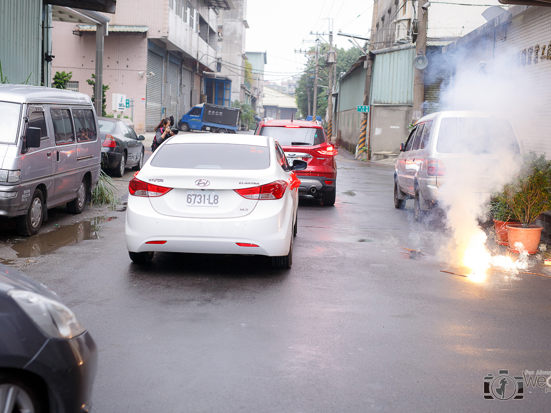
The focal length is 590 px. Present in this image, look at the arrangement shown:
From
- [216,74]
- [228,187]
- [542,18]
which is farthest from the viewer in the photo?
[216,74]

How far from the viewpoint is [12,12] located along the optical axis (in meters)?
14.1

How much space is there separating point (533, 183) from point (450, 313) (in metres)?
3.68

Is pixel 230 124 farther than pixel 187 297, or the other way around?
pixel 230 124

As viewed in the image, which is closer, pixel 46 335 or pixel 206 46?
pixel 46 335

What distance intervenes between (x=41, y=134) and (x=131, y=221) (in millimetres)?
3144

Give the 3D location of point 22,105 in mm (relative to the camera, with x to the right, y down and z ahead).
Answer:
(-3455, -1382, 8145)

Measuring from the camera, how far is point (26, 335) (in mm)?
2465

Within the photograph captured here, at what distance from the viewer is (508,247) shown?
28.2 feet

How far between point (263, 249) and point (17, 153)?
3.77 m

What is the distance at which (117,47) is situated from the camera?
116 feet

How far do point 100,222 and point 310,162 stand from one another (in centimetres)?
435

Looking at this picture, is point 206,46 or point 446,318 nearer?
point 446,318

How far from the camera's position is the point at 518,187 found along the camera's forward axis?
839cm

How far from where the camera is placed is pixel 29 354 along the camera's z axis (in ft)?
8.04

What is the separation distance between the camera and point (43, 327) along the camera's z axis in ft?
8.32

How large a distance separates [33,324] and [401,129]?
3008cm

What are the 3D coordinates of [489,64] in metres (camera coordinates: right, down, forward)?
(5.20, -3.46, 14.27)

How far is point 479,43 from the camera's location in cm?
1545

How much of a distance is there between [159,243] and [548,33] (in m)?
7.99

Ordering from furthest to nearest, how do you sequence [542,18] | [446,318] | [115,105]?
[115,105], [542,18], [446,318]

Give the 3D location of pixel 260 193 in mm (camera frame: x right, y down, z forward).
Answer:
(-161, -132, 6172)

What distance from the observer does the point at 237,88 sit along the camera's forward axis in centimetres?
7467
